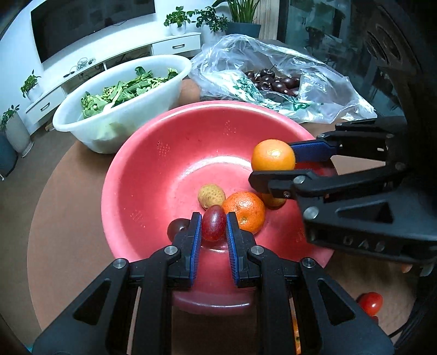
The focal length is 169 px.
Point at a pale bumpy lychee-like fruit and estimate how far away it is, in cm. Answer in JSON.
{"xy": [212, 195], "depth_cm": 14.8}
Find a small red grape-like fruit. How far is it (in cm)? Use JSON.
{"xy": [214, 225], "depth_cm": 11.2}
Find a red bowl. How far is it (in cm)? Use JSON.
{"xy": [131, 174], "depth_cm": 13.5}
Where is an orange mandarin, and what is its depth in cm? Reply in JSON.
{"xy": [244, 212], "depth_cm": 12.9}
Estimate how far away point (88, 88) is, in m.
0.23
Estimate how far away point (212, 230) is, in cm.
11.2
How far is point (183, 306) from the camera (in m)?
0.07
